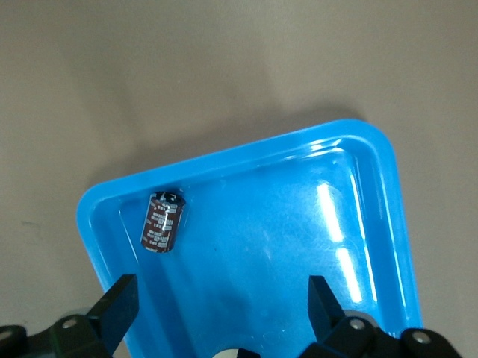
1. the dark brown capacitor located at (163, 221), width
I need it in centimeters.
Just about 3cm.
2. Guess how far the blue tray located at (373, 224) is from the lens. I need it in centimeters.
The blue tray located at (373, 224) sits about 24cm away.
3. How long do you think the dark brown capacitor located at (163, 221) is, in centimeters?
About 5cm, I think.
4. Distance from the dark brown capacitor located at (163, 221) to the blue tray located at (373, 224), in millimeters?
Roughly 174mm.
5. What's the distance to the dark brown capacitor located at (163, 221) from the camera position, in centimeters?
Looks like 24cm.
